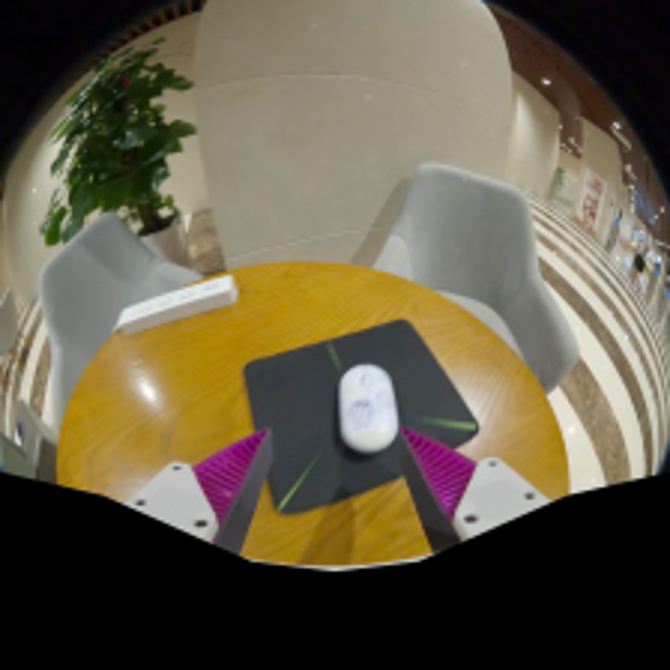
Do you know how wide the mouse is?
Answer:
about 2.3 inches
What's the camera's distance to the mouse?
Answer:
about 10.1 inches
